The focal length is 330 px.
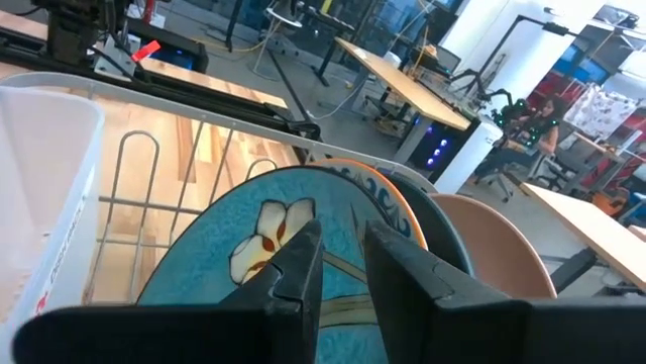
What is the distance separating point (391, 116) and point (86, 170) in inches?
166.11

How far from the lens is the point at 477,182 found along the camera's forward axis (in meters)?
3.942

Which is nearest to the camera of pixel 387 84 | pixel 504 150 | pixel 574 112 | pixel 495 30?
pixel 387 84

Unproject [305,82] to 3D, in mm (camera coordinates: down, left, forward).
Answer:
(-1243, 213, 4211)

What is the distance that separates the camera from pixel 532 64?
12.855 ft

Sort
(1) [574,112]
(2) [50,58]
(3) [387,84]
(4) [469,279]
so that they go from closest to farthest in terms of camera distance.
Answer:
(4) [469,279] → (2) [50,58] → (3) [387,84] → (1) [574,112]

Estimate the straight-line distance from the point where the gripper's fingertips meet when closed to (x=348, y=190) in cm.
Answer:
10.4

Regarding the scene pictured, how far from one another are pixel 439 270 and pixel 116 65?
0.591 meters

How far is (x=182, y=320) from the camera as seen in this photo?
0.034 meters

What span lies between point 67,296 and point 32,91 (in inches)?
4.72

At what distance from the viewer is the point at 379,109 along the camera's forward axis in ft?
14.003

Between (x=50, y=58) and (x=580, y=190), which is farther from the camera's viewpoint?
(x=580, y=190)

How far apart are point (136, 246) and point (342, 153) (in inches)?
8.59

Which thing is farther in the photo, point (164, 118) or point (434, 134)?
point (434, 134)

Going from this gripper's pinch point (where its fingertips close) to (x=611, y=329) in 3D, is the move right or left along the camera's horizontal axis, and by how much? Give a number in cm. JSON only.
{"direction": "right", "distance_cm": 2.1}

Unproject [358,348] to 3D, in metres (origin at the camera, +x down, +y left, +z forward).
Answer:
(0.082, -0.018, 0.159)

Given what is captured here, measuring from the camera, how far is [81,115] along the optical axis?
19.9 cm

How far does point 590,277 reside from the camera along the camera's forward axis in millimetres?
1616

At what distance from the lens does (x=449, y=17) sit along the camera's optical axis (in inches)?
145.87

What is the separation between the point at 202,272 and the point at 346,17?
430.8 cm

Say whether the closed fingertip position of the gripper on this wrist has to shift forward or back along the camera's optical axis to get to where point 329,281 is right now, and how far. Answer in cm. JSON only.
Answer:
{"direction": "forward", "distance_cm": 8.0}

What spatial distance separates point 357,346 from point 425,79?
3691 mm

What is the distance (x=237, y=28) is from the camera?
4.113 m

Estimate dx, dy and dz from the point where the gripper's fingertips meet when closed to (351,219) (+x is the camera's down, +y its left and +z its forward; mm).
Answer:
(6, -8, 95)

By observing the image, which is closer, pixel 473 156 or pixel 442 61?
pixel 473 156

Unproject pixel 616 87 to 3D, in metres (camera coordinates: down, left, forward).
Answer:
(-1.239, -3.971, 4.384)

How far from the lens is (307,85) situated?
416.9 centimetres
